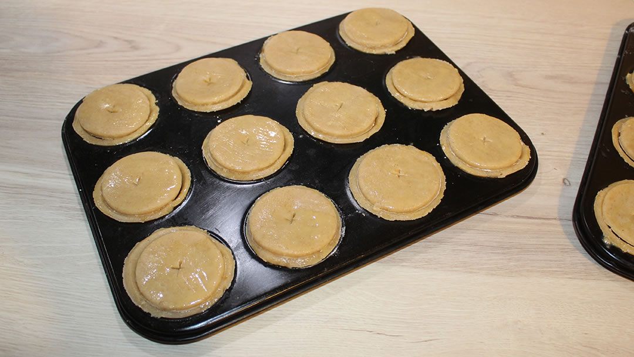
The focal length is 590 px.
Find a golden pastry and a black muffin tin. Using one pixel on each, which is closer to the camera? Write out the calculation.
Golden pastry: at (177, 272), depth ≈ 40.0 cm
Black muffin tin: at (301, 169), depth ≈ 46.4 cm
Compare the depths: 40.0 < 46.4
Closer: golden pastry
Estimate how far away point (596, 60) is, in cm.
59.3
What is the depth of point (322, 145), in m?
0.481
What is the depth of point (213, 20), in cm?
61.6
